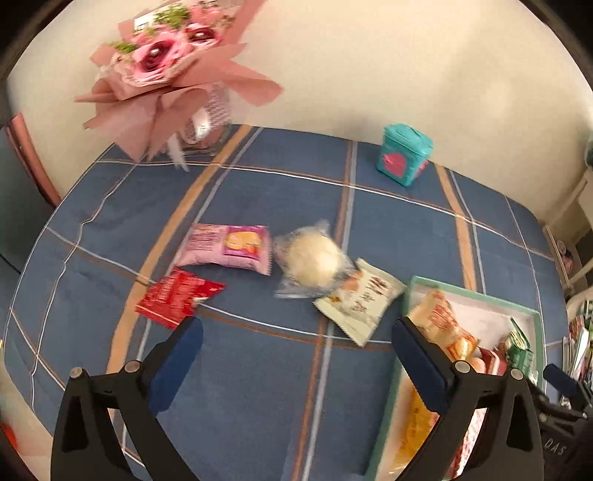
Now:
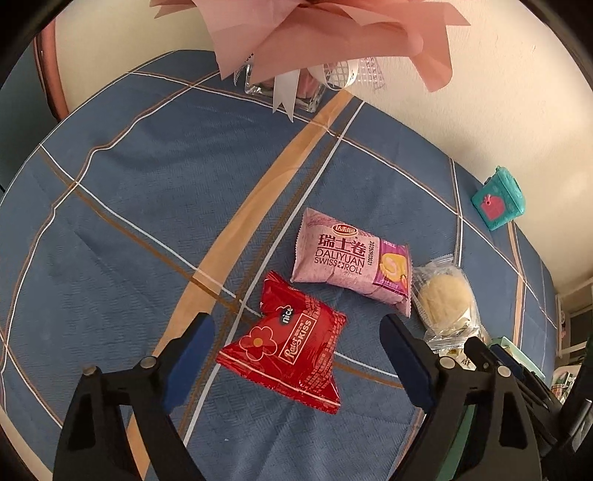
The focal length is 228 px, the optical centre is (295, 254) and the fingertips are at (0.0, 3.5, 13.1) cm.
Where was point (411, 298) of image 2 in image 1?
[270, 260]
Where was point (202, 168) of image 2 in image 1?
[140, 219]
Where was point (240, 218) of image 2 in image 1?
[159, 241]
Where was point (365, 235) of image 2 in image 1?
[218, 226]
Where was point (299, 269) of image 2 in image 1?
[181, 258]
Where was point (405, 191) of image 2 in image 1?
[284, 185]
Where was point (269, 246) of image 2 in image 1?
[174, 252]
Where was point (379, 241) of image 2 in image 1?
[227, 227]
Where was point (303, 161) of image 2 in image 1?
[198, 194]
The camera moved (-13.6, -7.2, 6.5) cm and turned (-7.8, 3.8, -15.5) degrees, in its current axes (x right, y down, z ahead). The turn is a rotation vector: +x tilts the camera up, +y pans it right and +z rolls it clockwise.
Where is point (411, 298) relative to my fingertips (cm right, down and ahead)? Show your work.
Same point in image 1: (270, 260)
Lens distortion: too large to triangulate
Depth ≈ 18.1 cm
Right of the camera ≈ 10.3 cm
Down from the camera ≈ 3.9 cm
From the fingertips = (right, down, depth) - fingertips = (10.3, 3.9, 18.1) - (0.0, 3.5, 13.1) = (10.3, 0.4, 5.0) cm
Would the fingertips close on that exact spot? no
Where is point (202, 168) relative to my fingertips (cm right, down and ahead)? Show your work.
Same point in image 1: (140, 219)
Lens distortion: too large to triangulate
Depth ≈ 18.7 cm
Right of the camera ≈ -8.5 cm
Down from the camera ≈ -7.9 cm
From the fingertips = (right, down, depth) - fingertips = (-8.5, -7.9, 18.7) - (0.0, 3.5, 13.1) = (-8.5, -11.4, 5.6) cm
Would the fingertips close on that exact spot? no
